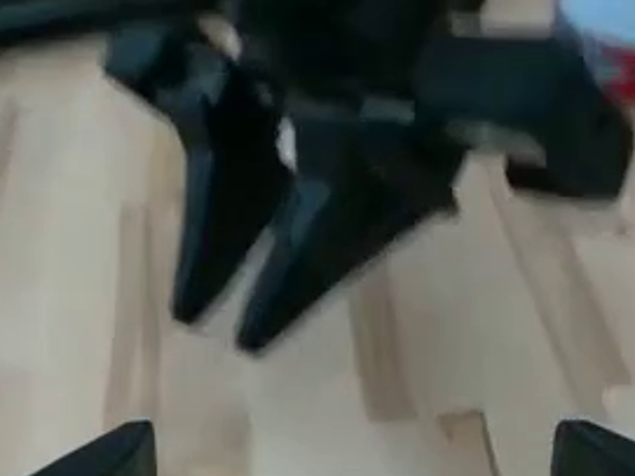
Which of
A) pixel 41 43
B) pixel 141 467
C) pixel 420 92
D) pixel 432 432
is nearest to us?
pixel 141 467

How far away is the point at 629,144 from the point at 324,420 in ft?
0.473

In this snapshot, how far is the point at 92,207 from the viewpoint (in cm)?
37.2

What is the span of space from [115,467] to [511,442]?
0.214 meters

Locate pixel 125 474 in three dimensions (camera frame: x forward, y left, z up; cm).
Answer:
(8.6, 2.3, -2.8)

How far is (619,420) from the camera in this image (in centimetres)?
27.2

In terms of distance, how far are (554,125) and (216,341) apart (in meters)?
0.177

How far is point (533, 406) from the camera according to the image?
279mm

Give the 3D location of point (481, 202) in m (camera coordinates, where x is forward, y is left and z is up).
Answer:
(0.348, -0.073, 0.015)

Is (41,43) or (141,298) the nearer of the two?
(141,298)

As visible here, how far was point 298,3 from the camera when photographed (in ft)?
0.738

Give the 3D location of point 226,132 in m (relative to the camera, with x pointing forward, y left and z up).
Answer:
(0.258, 0.031, 0.035)

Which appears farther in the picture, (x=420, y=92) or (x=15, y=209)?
(x=15, y=209)

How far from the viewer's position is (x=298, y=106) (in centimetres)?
23.8

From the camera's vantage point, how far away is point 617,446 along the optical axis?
0.310 ft

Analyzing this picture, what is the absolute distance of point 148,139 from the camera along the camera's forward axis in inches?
15.77

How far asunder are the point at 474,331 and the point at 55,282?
0.187m

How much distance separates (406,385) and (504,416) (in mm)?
38

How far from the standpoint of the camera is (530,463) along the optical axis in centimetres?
26.5

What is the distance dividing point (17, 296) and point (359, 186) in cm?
19.2

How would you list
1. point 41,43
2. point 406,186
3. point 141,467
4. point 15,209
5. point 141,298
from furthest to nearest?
point 41,43 > point 15,209 > point 141,298 > point 406,186 > point 141,467

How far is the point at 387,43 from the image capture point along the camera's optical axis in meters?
0.232
